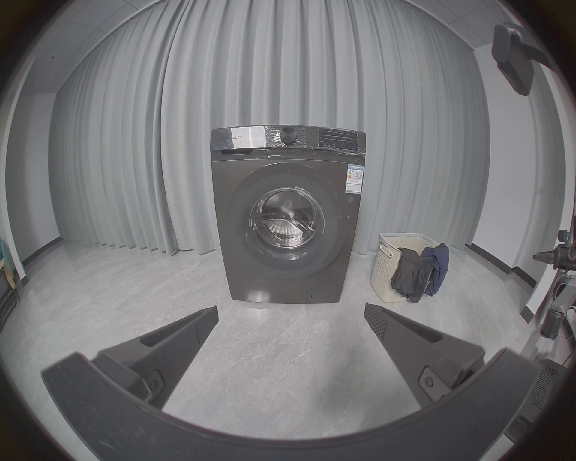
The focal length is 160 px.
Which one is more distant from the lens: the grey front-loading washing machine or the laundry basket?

Comparing how far the grey front-loading washing machine and the laundry basket are from the camera, the farther is the laundry basket.

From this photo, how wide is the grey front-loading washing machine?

The real width of the grey front-loading washing machine is roughly 0.580 metres.

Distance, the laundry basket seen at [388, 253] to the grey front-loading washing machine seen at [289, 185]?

distance from the laundry basket seen at [388, 253] to the grey front-loading washing machine seen at [289, 185] is roughly 0.631 metres

